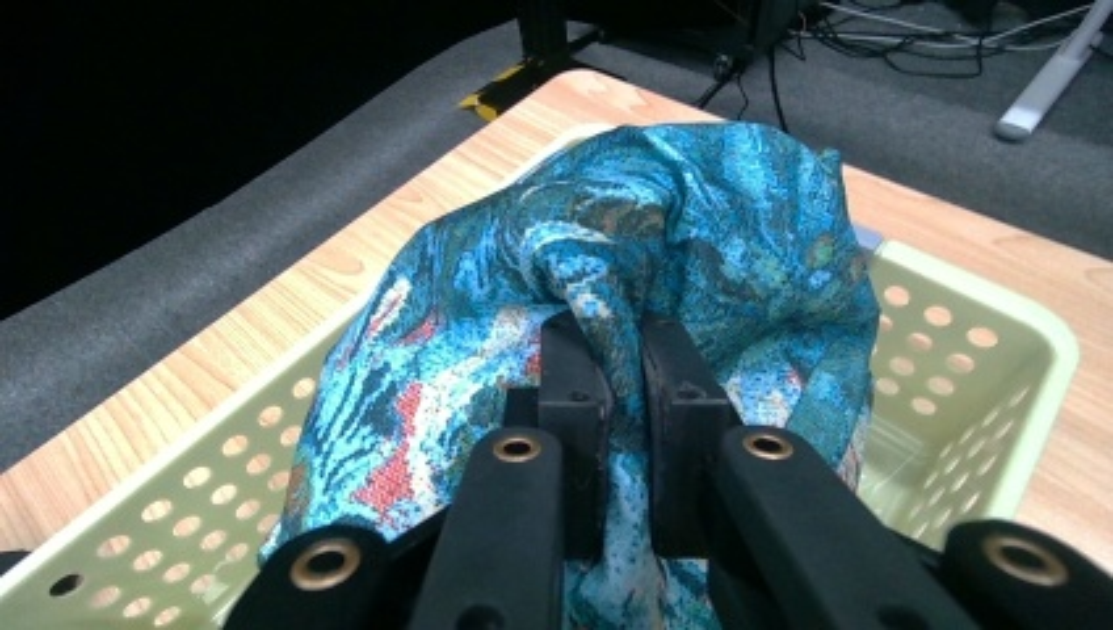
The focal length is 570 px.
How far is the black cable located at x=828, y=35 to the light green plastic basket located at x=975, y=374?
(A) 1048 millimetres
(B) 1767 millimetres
B
